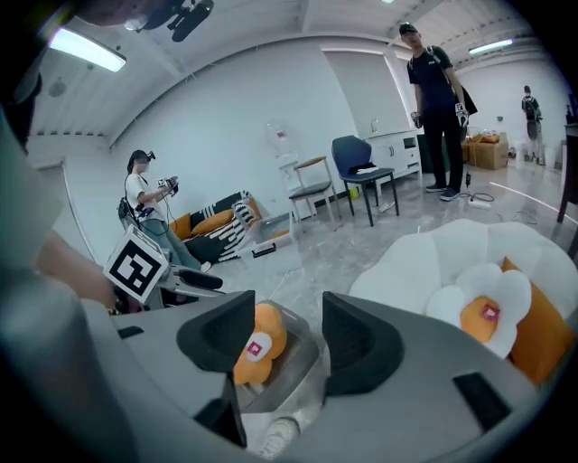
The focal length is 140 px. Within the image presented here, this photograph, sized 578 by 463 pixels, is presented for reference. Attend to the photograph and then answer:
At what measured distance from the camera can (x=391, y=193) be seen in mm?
1479

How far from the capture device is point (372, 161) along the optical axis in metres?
1.41

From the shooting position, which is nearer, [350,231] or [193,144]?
[350,231]

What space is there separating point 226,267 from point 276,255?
2.511 ft

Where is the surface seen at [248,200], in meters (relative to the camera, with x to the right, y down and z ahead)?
(-0.460, -0.297, 1.474)

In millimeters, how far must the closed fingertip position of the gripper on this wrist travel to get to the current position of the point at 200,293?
152

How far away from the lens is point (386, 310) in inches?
2.14

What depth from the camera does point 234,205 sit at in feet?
4.23

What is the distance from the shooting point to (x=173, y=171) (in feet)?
5.27

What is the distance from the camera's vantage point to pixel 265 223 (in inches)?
59.52

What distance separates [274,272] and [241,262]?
510mm

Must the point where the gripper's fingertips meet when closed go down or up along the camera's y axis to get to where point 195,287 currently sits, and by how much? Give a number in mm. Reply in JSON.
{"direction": "down", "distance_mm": 40}

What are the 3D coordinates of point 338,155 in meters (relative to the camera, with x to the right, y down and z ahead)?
(0.462, -0.691, 1.190)

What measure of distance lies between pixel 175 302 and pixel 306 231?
4.352 feet

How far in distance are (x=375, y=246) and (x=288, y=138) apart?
59.33 inches

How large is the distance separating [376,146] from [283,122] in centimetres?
118.4

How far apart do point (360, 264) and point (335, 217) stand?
2.620 feet

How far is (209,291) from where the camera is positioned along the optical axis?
187 millimetres

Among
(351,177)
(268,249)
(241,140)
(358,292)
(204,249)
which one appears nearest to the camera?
(358,292)

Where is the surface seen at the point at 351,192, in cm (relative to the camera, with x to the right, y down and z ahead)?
(86.8, -49.1, 180.5)

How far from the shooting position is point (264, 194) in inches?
73.52

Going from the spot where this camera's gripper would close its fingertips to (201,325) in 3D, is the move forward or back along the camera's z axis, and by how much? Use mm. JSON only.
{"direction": "back", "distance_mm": 58}

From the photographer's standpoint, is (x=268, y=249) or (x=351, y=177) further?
(x=351, y=177)

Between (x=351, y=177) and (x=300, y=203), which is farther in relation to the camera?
(x=300, y=203)

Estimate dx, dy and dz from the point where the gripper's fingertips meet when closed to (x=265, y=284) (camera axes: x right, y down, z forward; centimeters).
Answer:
(-16.3, 35.0, 80.5)

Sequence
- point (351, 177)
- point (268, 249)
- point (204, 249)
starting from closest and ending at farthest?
point (268, 249), point (351, 177), point (204, 249)

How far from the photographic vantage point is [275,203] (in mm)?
1929
